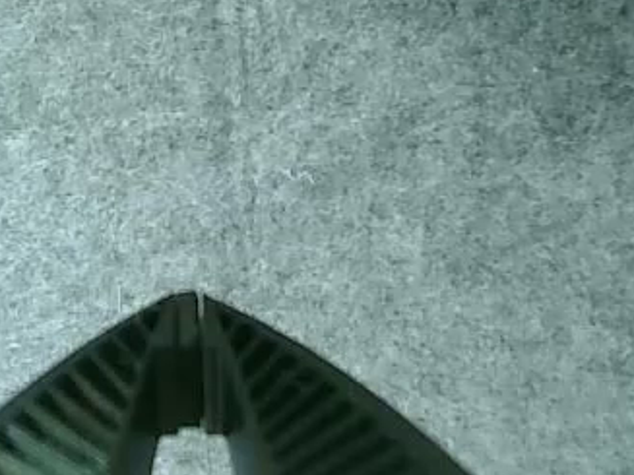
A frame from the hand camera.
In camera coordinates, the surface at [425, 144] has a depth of 191 millimetres.
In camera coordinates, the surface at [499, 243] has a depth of 195 millimetres.
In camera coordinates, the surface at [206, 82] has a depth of 186 millimetres.
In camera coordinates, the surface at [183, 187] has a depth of 191 millimetres.
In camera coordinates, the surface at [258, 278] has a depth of 196 millimetres.
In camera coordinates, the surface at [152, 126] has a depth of 188 millimetres.
